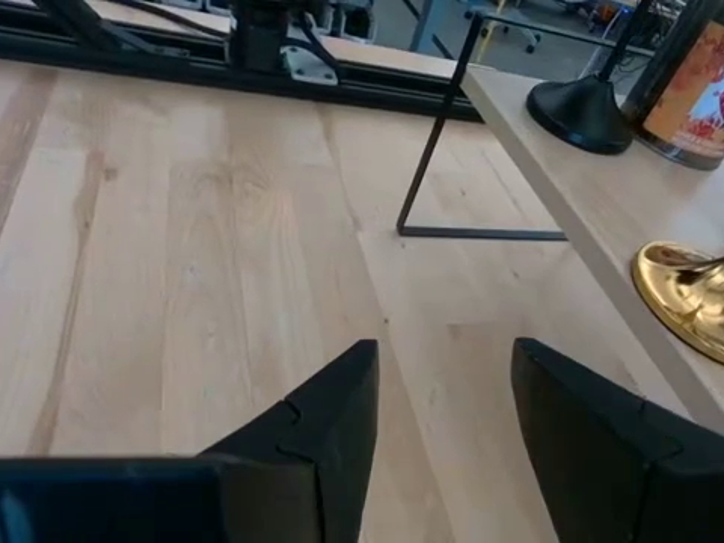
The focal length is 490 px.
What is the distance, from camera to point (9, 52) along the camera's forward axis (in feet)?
1.489

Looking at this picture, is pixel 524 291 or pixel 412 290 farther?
pixel 524 291

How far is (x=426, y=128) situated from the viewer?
1.854ft

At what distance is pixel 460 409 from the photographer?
12.17 inches

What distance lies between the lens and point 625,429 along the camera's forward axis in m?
0.062

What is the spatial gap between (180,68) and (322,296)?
0.983ft

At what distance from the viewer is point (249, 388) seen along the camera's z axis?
0.941ft

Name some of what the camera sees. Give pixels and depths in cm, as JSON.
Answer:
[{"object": "raised wooden shelf", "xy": [593, 211], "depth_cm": 22.7}]

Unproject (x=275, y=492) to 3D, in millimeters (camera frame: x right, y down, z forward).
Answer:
(-8, 20, 44)

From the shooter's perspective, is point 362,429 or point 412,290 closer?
point 362,429

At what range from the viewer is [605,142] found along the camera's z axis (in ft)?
0.891

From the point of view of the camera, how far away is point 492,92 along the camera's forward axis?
298 millimetres

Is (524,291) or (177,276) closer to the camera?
(177,276)

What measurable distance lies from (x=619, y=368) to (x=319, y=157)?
322mm

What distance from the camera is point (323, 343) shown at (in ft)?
1.053

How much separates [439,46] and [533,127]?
306.3cm

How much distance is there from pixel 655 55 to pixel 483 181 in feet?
0.745

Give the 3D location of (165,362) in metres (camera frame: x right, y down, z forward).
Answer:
(-0.112, 0.052, 0.286)
